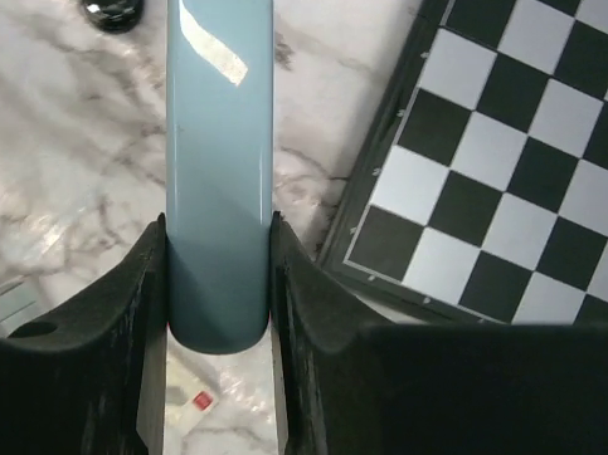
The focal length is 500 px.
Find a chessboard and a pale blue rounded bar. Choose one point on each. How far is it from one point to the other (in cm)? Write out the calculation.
Chessboard: at (490, 208), depth ≈ 28.1 cm
Pale blue rounded bar: at (219, 1), depth ≈ 12.9 cm
Gap in the image plane ≈ 16.2 cm
Depth gap = 28.1 - 12.9 = 15.2 cm
Distance = √(gap in the image plane² + depth gap²) = √(16.2² + 15.2²) = 22.2 cm
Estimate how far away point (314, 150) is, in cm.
29.4
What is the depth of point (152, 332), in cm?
8.6
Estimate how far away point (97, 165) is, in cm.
28.4
